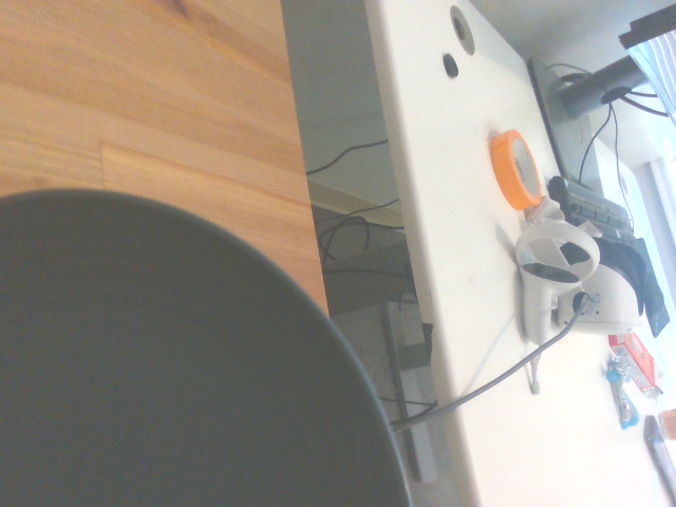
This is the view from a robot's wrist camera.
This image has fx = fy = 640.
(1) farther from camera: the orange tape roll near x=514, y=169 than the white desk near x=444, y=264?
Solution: yes
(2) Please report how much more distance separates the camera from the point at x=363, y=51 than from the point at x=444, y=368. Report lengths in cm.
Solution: approx. 51.1 centimetres
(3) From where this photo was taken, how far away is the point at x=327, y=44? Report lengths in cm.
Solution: approx. 105.6 centimetres
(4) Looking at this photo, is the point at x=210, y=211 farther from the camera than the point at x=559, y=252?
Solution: no
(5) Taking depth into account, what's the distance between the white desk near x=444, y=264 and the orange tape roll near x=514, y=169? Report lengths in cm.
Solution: approx. 25.2 centimetres
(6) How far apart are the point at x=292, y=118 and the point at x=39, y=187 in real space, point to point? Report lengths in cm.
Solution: approx. 23.6 centimetres
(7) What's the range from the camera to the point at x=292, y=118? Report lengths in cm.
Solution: approx. 50.6 centimetres
